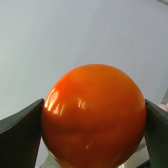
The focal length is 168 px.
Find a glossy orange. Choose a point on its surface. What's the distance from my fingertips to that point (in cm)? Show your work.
Where the fingertips would meet: pixel (93, 101), depth ≈ 14.9 cm
Glossy orange: pixel (94, 125), depth ≈ 10.1 cm
Forward = object depth - fingertip depth = 10.1 - 14.9 = -4.8 cm
Right of the fingertips ≈ 0.1 cm
Down from the fingertips ≈ 0.9 cm
Total distance = √(forward² + right² + down²) = √((-4.8)² + 0.1² + 0.9²) = 4.9 cm
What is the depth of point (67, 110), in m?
0.10
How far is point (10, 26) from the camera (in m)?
0.71
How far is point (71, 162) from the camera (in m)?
0.11
